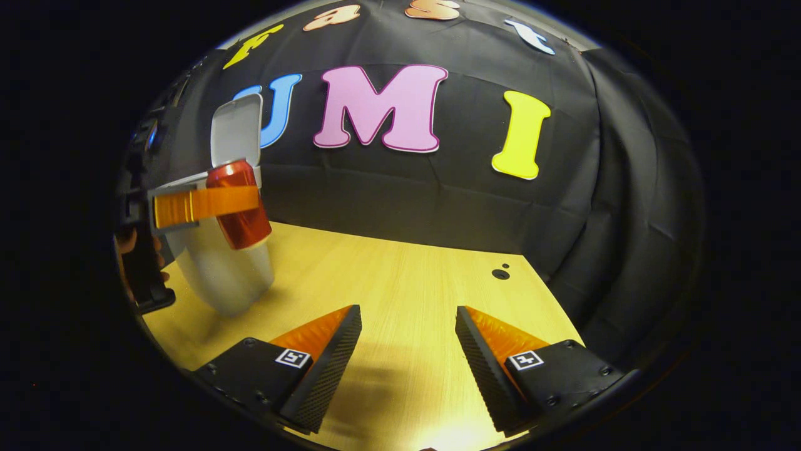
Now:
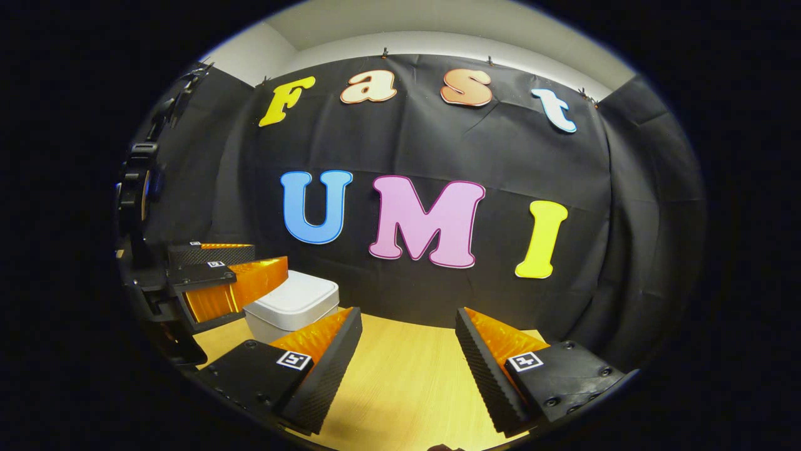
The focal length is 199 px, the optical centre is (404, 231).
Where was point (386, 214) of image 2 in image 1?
[333, 101]
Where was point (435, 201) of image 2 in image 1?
[389, 81]
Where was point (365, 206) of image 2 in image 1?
[312, 100]
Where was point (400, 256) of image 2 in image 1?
[348, 142]
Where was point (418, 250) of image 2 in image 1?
[368, 133]
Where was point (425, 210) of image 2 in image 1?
[377, 91]
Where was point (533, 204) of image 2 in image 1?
[508, 93]
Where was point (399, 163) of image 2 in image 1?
[352, 57]
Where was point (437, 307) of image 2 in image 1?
[399, 212]
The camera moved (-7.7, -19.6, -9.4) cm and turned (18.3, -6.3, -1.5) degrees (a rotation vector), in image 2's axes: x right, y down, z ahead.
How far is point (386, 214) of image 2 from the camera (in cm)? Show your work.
Same point in image 1: (333, 101)
Lens distortion: too large to triangulate
Depth ≈ 63.3 cm
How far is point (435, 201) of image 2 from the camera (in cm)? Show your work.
Same point in image 1: (389, 81)
Lens distortion: too large to triangulate
Depth ≈ 60.5 cm
